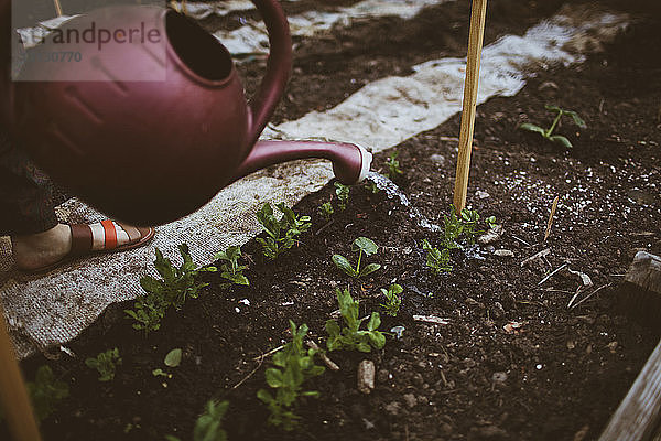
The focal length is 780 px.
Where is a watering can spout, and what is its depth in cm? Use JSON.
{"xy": [294, 150], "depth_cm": 97.9}
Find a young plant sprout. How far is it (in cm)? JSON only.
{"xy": [290, 378], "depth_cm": 94.3}
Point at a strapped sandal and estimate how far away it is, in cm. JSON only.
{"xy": [100, 240], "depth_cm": 120.9}
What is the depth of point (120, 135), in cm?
83.3
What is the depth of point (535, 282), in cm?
118.9
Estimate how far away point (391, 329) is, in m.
1.11
